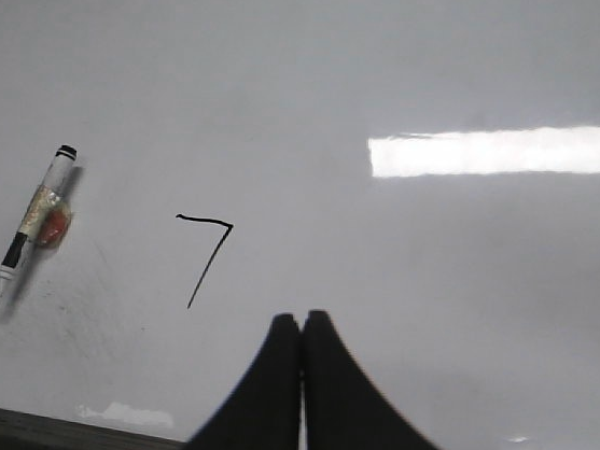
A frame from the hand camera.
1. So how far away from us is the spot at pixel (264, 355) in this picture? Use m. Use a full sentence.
The range from the camera to the spot at pixel (264, 355) is 0.093 m.
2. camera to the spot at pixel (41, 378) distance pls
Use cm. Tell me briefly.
The spot at pixel (41, 378) sits 40.2 cm from the camera.
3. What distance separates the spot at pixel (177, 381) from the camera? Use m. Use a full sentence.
The estimated depth of the spot at pixel (177, 381) from the camera is 0.369 m.
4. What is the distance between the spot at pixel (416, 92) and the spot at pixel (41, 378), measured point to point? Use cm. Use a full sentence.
A straight line from the spot at pixel (416, 92) to the spot at pixel (41, 378) would be 35.4 cm long.
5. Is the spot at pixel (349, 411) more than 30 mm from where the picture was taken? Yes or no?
yes
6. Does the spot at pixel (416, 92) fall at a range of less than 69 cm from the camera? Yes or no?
yes
